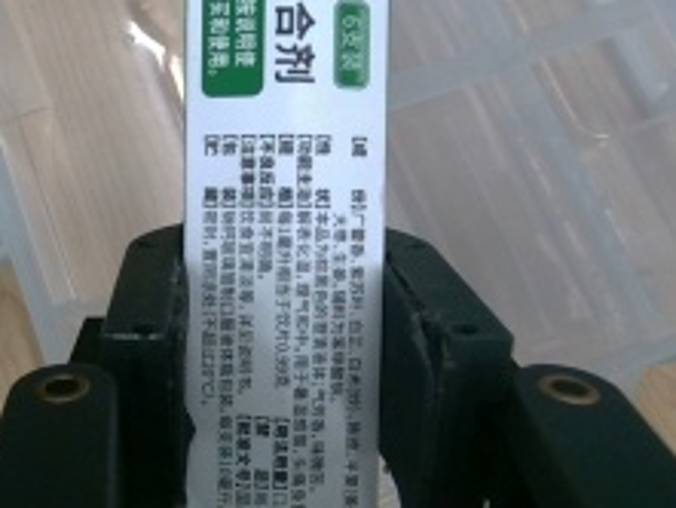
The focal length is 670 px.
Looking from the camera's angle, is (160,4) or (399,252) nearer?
(399,252)

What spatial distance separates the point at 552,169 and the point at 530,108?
35 millimetres

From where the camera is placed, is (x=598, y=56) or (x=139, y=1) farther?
(x=598, y=56)

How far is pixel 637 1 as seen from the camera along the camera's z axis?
0.412m

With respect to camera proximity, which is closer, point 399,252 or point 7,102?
point 399,252

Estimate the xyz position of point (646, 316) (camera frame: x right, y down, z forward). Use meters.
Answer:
(0.151, 0.031, 0.366)

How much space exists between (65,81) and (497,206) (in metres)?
0.231

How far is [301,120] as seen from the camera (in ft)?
0.305

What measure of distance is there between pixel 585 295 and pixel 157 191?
0.221 metres

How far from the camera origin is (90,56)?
32.8 centimetres

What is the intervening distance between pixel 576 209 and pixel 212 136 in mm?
313

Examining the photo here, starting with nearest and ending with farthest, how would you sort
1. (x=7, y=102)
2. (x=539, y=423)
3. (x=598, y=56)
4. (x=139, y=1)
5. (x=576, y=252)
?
(x=539, y=423), (x=7, y=102), (x=139, y=1), (x=576, y=252), (x=598, y=56)

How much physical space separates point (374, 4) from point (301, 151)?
23mm

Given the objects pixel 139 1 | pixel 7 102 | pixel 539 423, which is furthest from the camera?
pixel 139 1

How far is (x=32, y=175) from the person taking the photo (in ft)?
1.005

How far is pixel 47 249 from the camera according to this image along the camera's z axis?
0.301 meters

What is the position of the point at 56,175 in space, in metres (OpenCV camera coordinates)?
(-0.138, -0.039, 0.309)

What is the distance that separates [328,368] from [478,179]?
282 millimetres

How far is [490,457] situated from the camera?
0.081 m

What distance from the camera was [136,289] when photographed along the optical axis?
0.082 meters

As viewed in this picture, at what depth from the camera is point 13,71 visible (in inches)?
12.44

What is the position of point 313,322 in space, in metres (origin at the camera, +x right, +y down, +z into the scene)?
(-0.004, 0.010, 0.094)

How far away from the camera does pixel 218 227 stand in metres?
0.092
